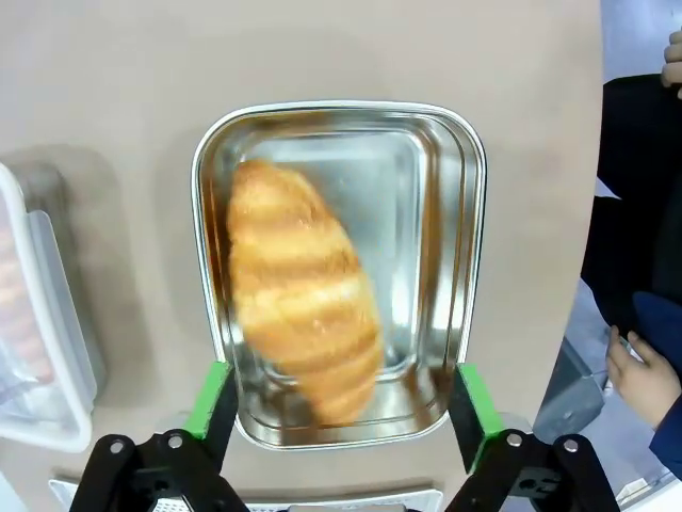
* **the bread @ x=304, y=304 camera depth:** 0.16m
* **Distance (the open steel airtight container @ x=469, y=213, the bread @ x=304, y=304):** 0.09m
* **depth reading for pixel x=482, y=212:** 0.17m
